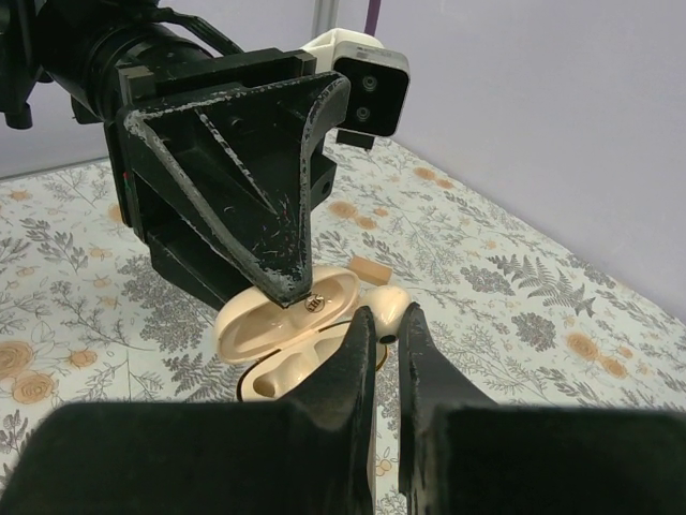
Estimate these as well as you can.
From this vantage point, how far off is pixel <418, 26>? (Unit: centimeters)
73.7
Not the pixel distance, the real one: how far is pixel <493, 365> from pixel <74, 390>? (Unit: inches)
15.3
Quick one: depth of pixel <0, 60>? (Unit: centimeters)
20.7
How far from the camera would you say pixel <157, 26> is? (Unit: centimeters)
22.6
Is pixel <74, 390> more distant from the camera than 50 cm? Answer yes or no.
no
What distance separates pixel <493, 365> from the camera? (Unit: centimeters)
48.2
